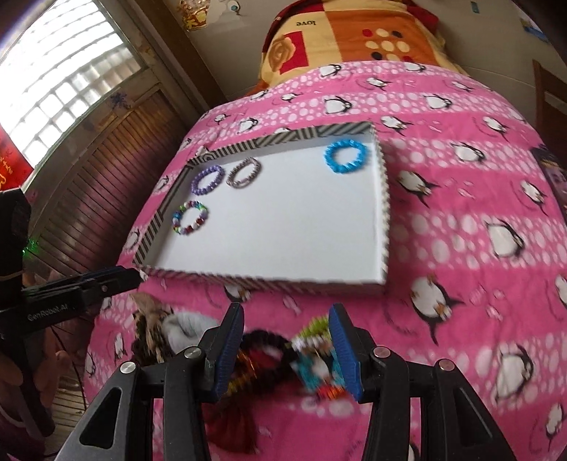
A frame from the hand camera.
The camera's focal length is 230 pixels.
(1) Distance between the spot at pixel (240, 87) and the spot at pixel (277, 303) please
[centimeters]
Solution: I'd say 88.1 centimetres.
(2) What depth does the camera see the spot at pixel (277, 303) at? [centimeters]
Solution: Depth: 20.7 centimetres.
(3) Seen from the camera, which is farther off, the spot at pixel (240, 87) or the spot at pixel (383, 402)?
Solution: That's the spot at pixel (240, 87).
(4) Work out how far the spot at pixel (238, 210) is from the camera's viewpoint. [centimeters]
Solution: Estimated at 30.2 centimetres.
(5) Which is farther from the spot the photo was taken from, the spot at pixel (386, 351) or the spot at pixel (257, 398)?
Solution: Farther: the spot at pixel (257, 398)
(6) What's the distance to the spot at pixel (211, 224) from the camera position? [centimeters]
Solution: Approximately 30.6 centimetres.
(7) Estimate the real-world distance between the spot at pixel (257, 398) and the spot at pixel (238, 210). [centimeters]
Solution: It comes to 22.8 centimetres.
